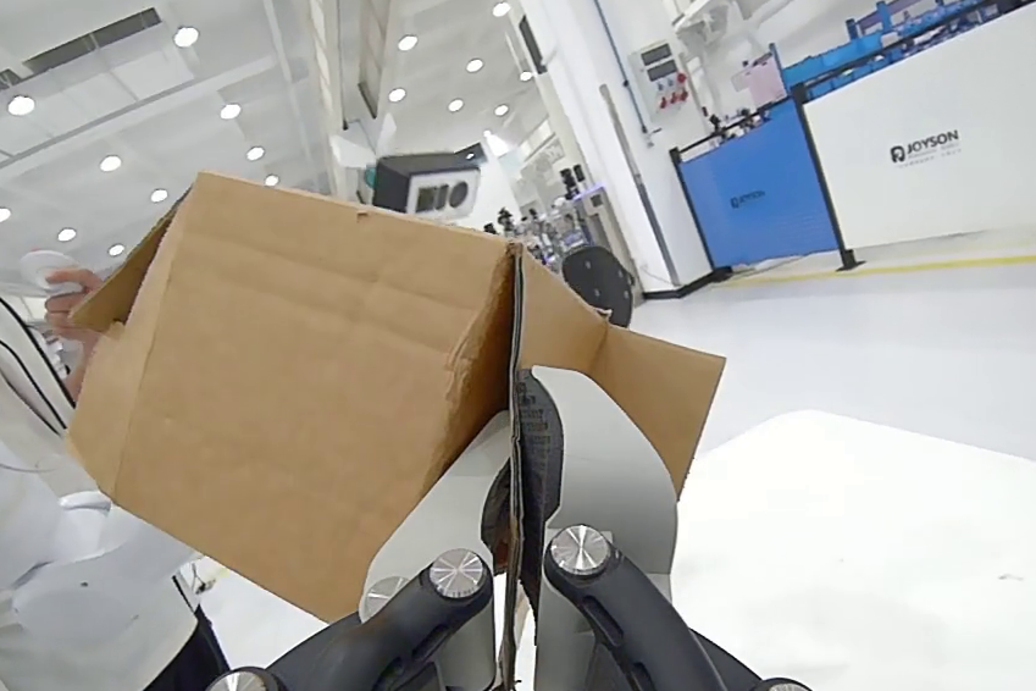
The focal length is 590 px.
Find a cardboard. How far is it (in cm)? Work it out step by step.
Position in the image: (297, 360)
Edges: (272, 592), (472, 231)
Size in the image = √((472 − 272)² + (592 − 231)²) = 413 px
Actual size ≈ 9.2 cm
Distance from the camera = focal length × actual size / size in the image = 590 × 9.2 / 413 = 13.1 cm
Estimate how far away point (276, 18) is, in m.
4.70
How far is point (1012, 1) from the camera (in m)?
2.25
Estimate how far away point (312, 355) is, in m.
0.13
